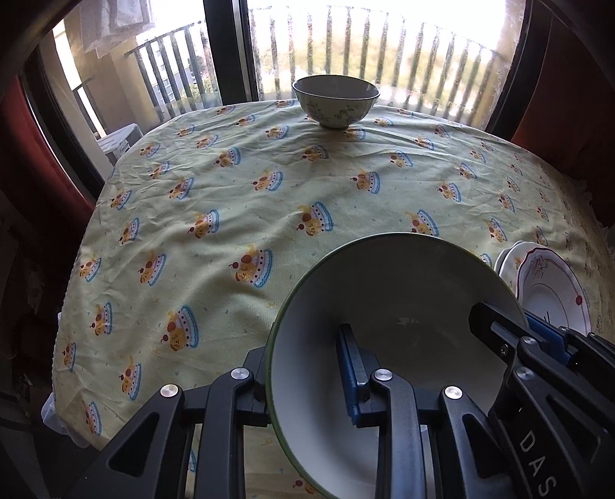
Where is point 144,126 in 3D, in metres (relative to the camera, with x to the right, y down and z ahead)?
(-1.667, -1.428, 1.625)

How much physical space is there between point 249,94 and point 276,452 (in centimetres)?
69.7

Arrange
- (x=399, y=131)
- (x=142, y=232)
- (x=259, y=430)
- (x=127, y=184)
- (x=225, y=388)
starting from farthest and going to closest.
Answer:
1. (x=399, y=131)
2. (x=127, y=184)
3. (x=142, y=232)
4. (x=259, y=430)
5. (x=225, y=388)

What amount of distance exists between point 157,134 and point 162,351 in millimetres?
395

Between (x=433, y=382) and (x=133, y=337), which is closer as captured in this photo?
(x=433, y=382)

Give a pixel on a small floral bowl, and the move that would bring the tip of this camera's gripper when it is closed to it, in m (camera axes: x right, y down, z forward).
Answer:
(335, 99), offset (0.032, -0.244, 0.108)

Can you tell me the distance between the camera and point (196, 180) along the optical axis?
0.265 metres

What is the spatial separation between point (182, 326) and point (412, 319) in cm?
17.9

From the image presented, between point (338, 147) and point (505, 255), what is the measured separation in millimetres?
247

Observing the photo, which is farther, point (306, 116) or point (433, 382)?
point (306, 116)

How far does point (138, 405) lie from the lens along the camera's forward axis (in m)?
0.145

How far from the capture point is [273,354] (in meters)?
0.079

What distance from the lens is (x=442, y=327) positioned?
11.6 centimetres

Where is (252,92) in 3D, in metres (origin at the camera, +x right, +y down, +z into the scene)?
(-0.154, -0.472, 0.492)

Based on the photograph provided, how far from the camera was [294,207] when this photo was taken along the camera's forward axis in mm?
240

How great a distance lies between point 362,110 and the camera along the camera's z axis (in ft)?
0.863

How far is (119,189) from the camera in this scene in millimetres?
263

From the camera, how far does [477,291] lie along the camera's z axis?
4.04 inches
